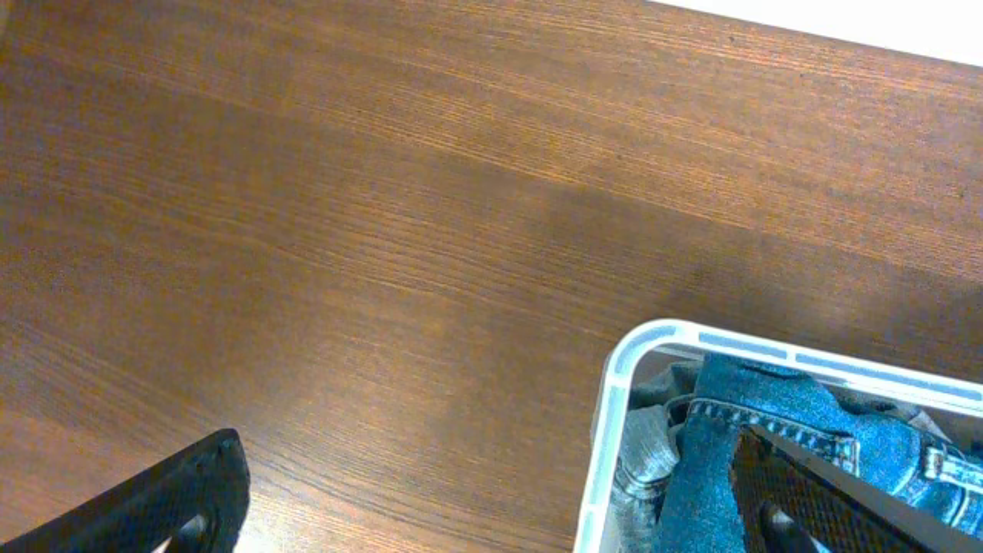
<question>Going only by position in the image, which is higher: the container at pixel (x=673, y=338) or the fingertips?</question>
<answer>the container at pixel (x=673, y=338)</answer>
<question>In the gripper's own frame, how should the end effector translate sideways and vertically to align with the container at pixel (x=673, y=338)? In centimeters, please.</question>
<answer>right by 8.0 and down by 4.9</answer>
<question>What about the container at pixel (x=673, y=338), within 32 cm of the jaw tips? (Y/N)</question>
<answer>Y</answer>
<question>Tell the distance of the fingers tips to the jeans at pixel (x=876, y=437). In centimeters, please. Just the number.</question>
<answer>22.3</answer>
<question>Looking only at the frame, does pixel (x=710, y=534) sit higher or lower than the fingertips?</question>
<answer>lower</answer>
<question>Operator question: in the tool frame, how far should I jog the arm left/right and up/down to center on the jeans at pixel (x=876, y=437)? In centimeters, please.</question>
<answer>right by 17.6 and down by 9.3</answer>
